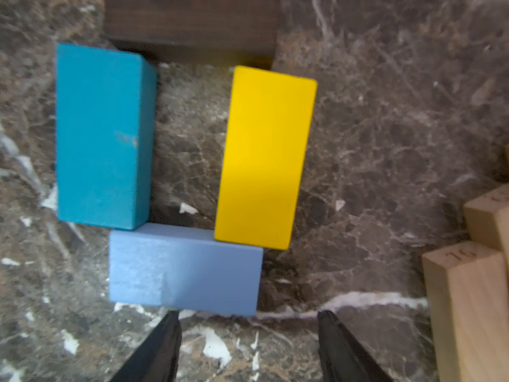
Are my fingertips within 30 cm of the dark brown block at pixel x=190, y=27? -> yep
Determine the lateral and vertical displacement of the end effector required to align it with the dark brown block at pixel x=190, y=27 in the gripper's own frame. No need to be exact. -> left by 2 cm and up by 10 cm
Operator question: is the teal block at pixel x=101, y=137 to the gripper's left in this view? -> yep
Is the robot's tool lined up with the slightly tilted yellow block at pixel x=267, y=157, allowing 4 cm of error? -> nope
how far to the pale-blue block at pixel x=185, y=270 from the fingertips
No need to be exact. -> 4 cm
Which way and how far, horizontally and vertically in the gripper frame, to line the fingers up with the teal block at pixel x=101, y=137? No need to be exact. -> left by 5 cm and up by 7 cm
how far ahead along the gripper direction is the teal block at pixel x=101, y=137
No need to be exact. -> 2 cm
